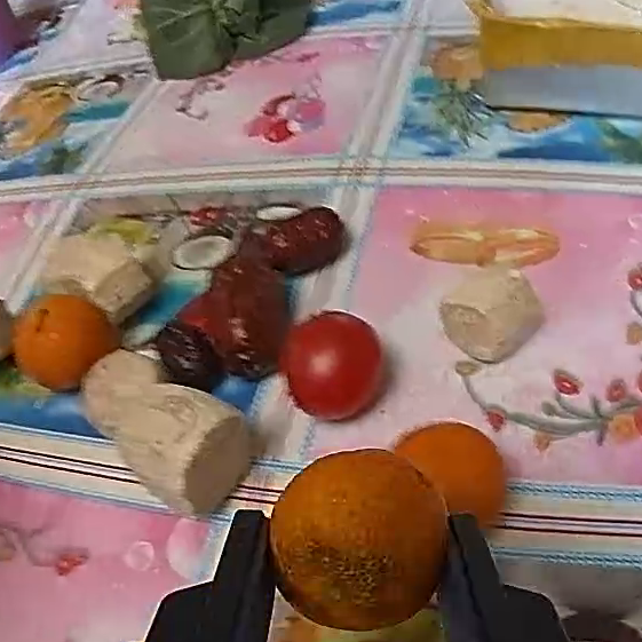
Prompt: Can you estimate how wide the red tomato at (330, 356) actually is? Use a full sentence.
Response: For the red tomato at (330, 356), the width is 3 cm.

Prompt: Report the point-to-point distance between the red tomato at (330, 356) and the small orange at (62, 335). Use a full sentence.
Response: Measured in 3D, the distance from the red tomato at (330, 356) to the small orange at (62, 335) is 10 cm.

